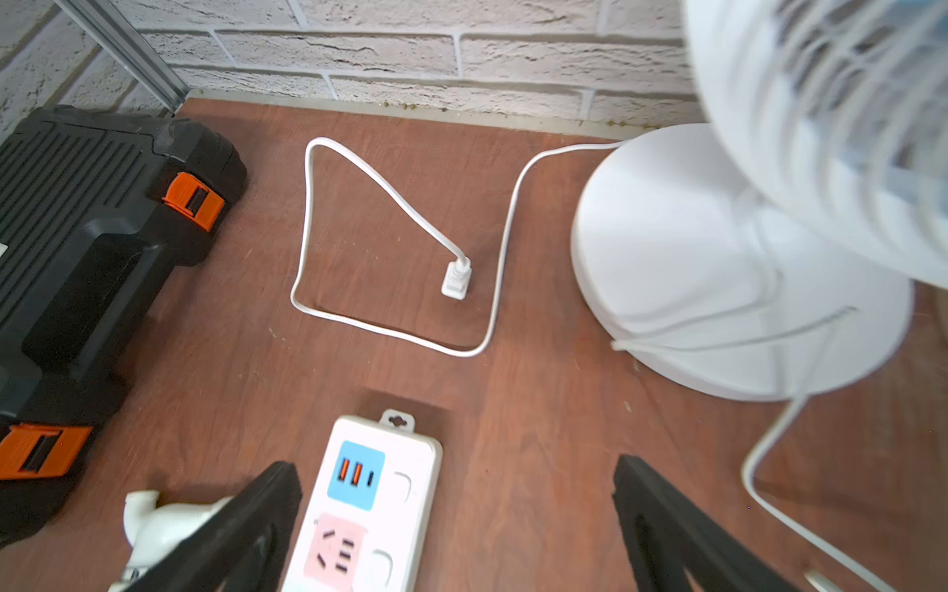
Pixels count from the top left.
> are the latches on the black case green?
No, the latches on the black case are orange.
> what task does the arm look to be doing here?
Probably plugging a cord into a power strip
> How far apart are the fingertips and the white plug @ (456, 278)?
7.1 inches
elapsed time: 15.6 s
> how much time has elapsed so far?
15.6 s have elapsed.
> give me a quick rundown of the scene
A reddish-brown wooden surface sits against a white brick wall, with a black case with orange latches on the left and a white fan on a round base at right. A white cord with a plug lies in the middle, and a white power strip with blue and pink socket areas is near the bottom. Two dark gripper fingers reach in from the bottom edge, with a white pipe-like object partly hidden by the left one.
